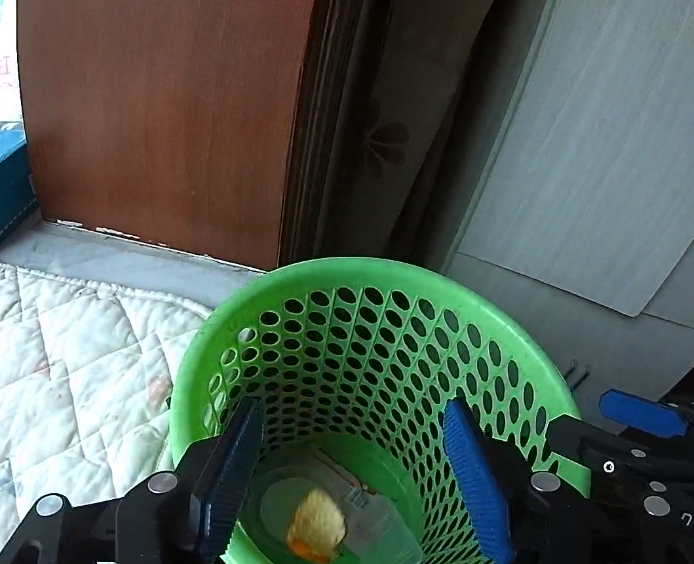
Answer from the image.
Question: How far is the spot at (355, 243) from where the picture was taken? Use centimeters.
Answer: 73.6

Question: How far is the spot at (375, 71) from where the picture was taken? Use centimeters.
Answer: 52.8

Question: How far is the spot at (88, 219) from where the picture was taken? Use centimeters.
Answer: 36.5

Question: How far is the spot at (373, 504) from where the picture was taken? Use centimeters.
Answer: 38.0

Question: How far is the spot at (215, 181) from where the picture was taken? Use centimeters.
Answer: 31.8

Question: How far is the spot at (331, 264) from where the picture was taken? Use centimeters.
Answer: 31.3

